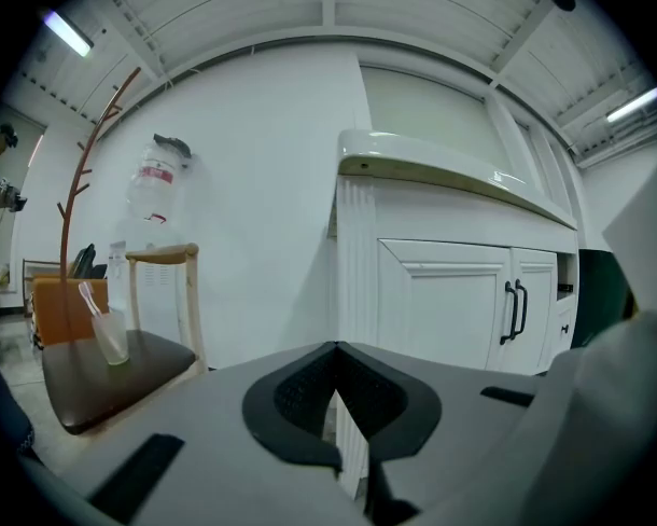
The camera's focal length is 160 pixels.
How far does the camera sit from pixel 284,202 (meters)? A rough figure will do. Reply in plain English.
In this image, the depth of pixel 284,202 is roughly 0.71 m.
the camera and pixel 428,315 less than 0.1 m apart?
No
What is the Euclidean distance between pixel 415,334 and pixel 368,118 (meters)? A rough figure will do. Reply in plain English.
The Euclidean distance from pixel 415,334 to pixel 368,118 measures 1.09 m.
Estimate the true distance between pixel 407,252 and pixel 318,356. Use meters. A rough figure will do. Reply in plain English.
The distance of pixel 407,252 from pixel 318,356 is about 0.18 m.
